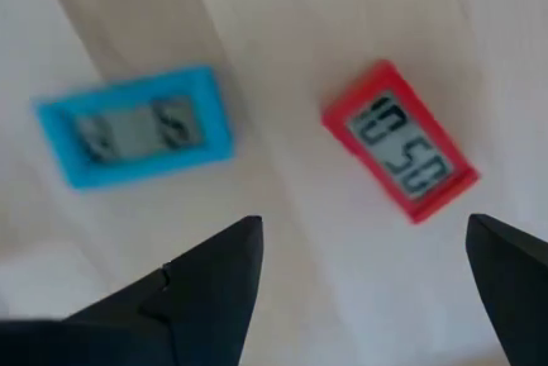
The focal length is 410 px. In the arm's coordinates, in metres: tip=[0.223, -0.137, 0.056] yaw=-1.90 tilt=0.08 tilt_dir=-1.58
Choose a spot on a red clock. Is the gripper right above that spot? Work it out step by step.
Red clock: pixel (379, 119)
Going straight down, the gripper lands at: (342, 151)
Error right in the picture ≈ 0.013 m
Error up in the picture ≈ 0.017 m
Picture right, in the arm's axes = (cos(yaw), sin(yaw)) = (cos(-1.90), sin(-1.90)) = (-0.323, -0.946)
Picture up, in the arm's axes = (-sin(yaw), cos(yaw)) = (0.946, -0.323)
Move = error right × picture right + error up × picture up = 0.013 × (-0.323, -0.946) + 0.017 × (0.946, -0.323) = (0.012, -0.018) m
New position = tip + move = (0.223, -0.137) + (0.012, -0.018) = (0.235, -0.155) m
Distance to move = √(0.012² + (-0.018)²) = 0.022 m
Lined up (within 0.02 m)? 0.022 ≥ 0.02, so no
